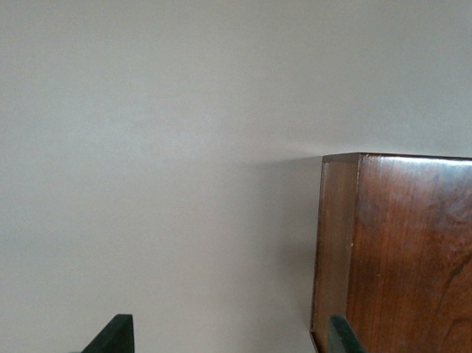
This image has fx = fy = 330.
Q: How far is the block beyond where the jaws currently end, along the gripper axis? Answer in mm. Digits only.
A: 250
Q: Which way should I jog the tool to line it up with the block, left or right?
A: right
